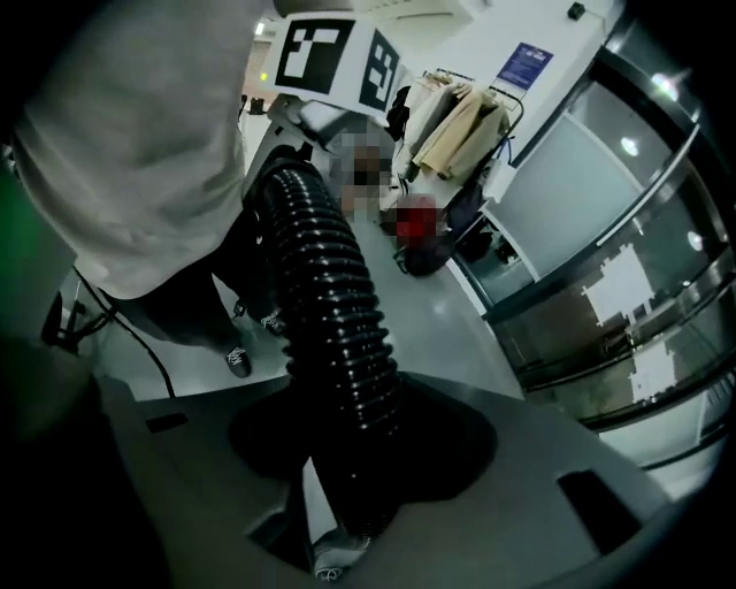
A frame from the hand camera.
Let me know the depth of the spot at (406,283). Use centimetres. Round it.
150cm
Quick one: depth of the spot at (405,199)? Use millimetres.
1559mm
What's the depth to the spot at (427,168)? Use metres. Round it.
1.06m
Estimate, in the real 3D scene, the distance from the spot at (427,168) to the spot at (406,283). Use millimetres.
929mm
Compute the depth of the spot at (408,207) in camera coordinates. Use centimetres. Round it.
149cm
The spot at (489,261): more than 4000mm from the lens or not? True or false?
false
